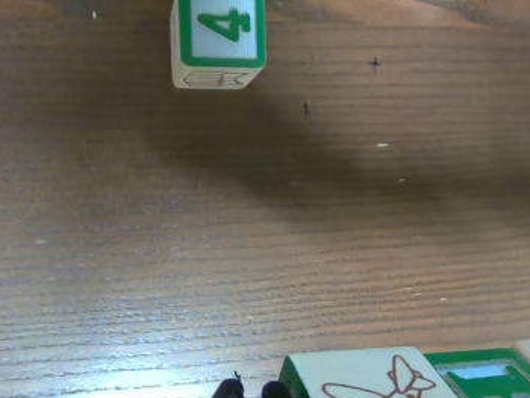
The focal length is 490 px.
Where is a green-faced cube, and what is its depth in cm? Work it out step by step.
Position in the image: (218, 6)
Edge pixels: (171, 34), (264, 34)
Span in the image = 264 - 171 = 93 px
Real span ~ 3.1 cm
Depth = focal length * real span / span in the image = 490 * 3.1 / 93 = 16.3 cm
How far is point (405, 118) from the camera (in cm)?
21.9
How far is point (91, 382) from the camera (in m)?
0.19
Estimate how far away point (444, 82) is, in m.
0.22
